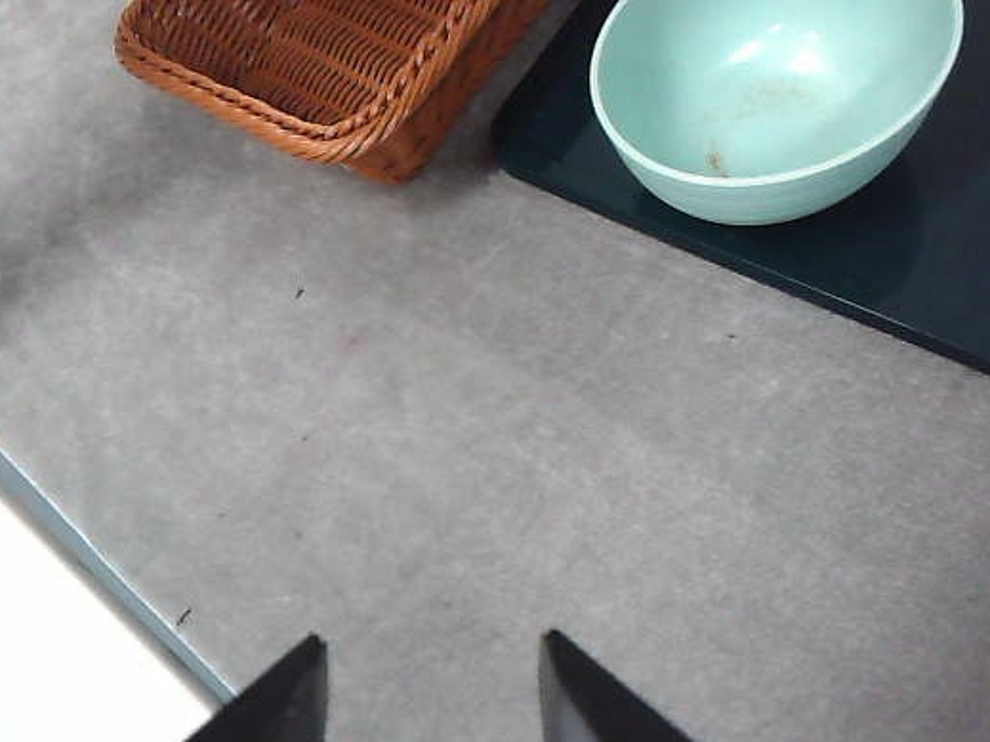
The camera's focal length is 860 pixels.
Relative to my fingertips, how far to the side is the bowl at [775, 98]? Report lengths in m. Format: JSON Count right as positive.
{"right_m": 0.14}

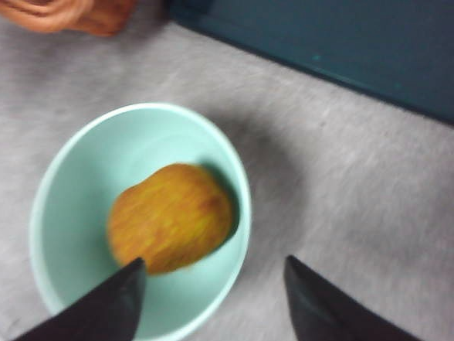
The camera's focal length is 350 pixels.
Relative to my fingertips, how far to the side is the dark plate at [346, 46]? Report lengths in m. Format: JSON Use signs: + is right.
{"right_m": 0.08}

